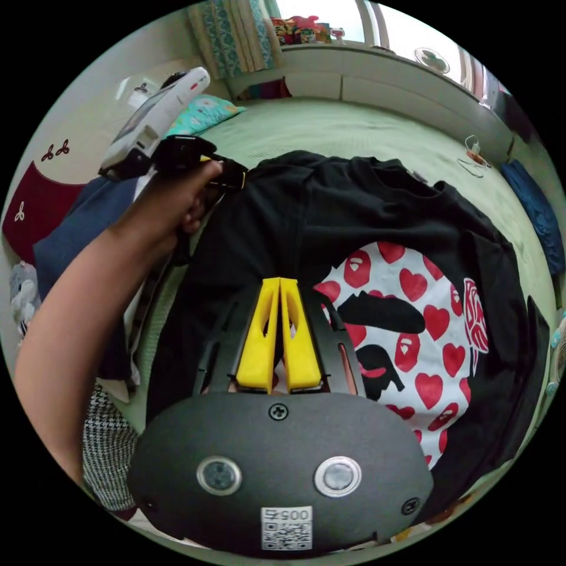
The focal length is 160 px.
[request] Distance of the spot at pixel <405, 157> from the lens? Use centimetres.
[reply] Roughly 23.5cm from the viewpoint.
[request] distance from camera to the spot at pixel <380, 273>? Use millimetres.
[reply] The depth is 150mm.
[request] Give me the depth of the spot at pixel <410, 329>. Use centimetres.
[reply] About 12.6cm from the camera.
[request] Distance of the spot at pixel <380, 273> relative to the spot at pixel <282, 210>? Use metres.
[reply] Somewhere around 0.128m.
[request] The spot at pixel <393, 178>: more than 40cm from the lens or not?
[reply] No
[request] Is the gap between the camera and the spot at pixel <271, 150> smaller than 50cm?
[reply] Yes
